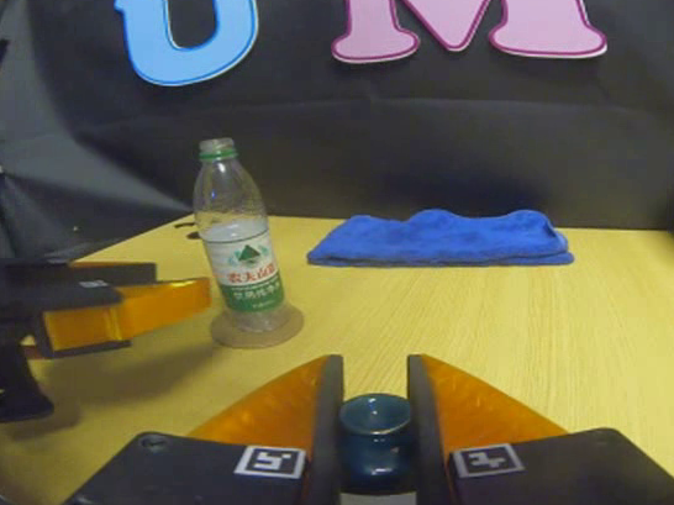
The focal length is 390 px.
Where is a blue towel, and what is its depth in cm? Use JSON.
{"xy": [445, 237], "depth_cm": 57.3}
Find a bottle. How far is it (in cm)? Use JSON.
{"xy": [230, 210], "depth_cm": 33.5}
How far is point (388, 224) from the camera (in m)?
0.647
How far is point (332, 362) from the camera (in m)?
0.136
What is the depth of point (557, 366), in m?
0.299
